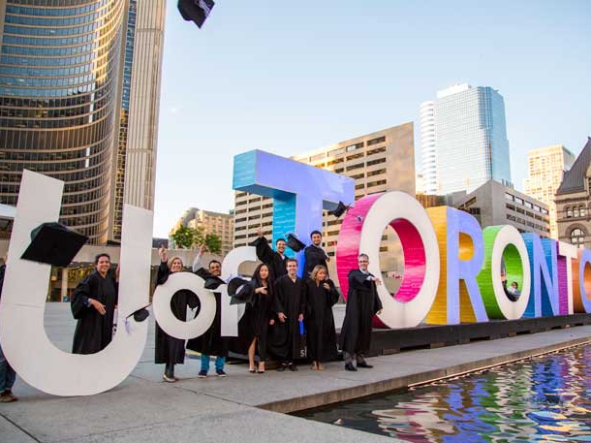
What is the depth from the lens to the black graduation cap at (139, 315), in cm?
548.0
